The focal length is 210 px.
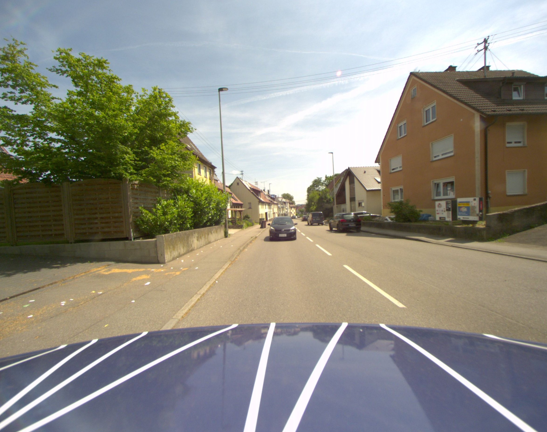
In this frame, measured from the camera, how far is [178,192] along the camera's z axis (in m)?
9.99

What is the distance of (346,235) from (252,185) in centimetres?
3822

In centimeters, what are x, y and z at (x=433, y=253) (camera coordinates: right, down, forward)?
(626, 146, 829)

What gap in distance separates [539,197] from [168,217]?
2016cm

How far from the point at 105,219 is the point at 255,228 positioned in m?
19.9

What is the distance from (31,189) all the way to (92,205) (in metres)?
2.12

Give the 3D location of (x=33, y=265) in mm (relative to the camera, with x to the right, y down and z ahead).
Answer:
(-7048, 1461, 6252)

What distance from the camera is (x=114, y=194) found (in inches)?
262

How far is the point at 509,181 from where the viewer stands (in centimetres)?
1256

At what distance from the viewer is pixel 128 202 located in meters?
6.81

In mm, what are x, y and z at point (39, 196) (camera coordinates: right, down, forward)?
(-7496, -621, 6840)

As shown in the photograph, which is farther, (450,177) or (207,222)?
(450,177)

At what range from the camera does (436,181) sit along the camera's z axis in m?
15.5

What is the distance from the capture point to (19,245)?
6.92 meters

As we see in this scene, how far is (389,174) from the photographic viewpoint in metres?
20.8

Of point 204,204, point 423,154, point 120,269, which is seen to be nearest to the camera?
point 120,269

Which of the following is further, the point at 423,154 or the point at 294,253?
the point at 423,154

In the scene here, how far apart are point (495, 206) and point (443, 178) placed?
3.33 metres

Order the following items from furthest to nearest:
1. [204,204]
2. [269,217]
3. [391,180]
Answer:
[269,217] > [391,180] > [204,204]

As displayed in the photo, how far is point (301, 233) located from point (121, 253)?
13.8 metres

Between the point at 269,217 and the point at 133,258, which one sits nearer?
the point at 133,258

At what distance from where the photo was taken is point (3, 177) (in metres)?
6.25

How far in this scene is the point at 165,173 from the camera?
849 centimetres
